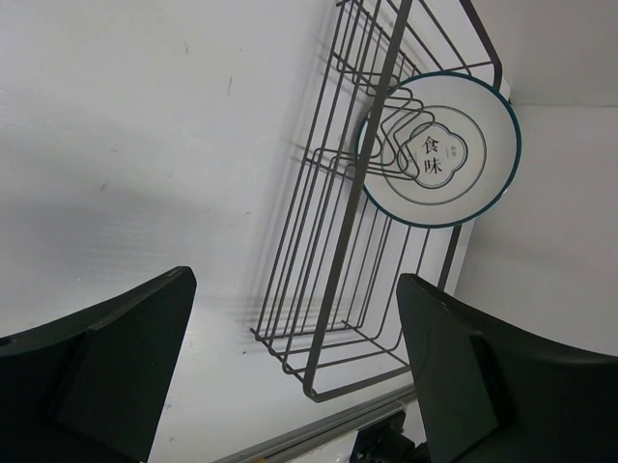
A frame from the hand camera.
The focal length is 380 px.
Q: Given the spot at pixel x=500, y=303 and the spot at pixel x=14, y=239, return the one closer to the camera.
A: spot at pixel x=14, y=239
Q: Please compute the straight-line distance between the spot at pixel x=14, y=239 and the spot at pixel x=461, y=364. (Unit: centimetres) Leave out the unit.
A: 26.6
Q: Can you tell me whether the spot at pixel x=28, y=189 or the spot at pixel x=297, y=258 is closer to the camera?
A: spot at pixel x=28, y=189
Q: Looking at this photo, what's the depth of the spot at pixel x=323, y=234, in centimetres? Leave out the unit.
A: 46.5
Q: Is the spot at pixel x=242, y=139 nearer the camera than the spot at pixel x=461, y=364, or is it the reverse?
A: spot at pixel x=461, y=364
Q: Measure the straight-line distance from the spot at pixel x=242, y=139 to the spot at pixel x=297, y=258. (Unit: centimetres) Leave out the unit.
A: 15.5
